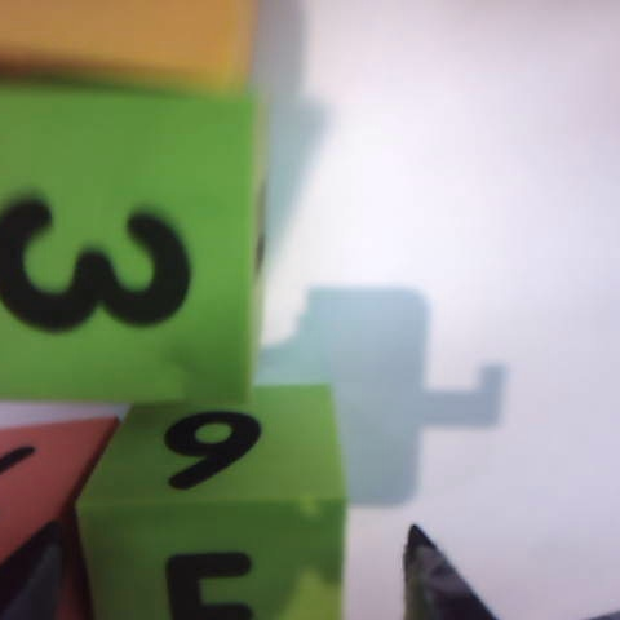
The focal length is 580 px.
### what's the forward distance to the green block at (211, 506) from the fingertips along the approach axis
15 mm

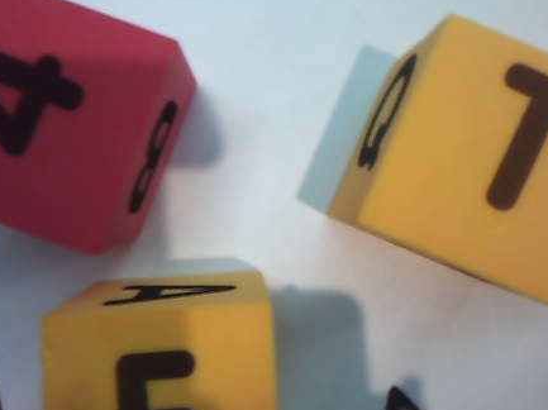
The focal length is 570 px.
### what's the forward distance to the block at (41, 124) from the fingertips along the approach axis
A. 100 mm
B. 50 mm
B

